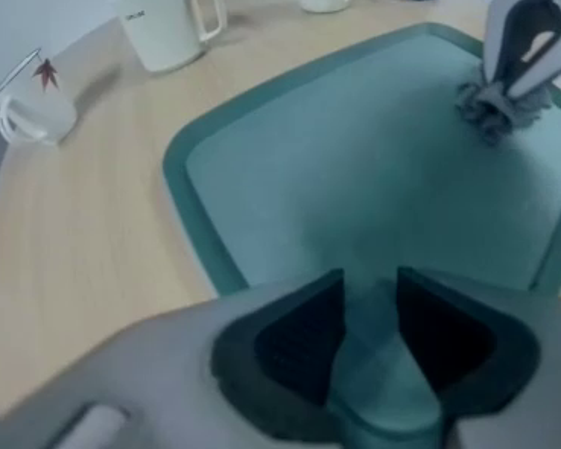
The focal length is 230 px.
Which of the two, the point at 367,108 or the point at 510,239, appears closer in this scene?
the point at 510,239

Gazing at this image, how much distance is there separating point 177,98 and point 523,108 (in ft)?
1.027

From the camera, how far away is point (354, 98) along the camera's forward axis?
156 mm

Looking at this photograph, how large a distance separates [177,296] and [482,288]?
0.144 meters

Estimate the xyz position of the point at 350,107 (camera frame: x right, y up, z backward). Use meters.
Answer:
(0.050, 0.088, -0.153)

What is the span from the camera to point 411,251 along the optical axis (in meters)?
0.107

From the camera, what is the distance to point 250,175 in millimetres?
147

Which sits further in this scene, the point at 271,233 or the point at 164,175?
the point at 164,175

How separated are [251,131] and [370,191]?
9.6cm

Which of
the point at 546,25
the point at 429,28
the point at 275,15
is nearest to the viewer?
the point at 546,25

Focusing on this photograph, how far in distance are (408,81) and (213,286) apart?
21.3cm

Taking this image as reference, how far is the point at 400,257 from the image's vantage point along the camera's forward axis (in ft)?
0.351

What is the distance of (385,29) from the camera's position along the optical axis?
0.195m

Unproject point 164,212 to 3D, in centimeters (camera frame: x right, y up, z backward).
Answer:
(-7.5, 0.5, -15.3)

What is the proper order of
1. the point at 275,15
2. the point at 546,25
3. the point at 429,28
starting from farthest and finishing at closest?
the point at 275,15 → the point at 429,28 → the point at 546,25

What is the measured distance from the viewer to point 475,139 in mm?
117

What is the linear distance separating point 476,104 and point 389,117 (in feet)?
0.242

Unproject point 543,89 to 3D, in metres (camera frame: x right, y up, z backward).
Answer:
(0.210, 0.099, -0.082)

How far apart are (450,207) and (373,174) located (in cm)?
5.1

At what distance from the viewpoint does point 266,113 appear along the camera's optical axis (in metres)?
0.167

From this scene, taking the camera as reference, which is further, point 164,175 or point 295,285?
point 164,175

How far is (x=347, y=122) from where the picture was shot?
0.147 m

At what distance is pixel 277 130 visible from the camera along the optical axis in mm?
157
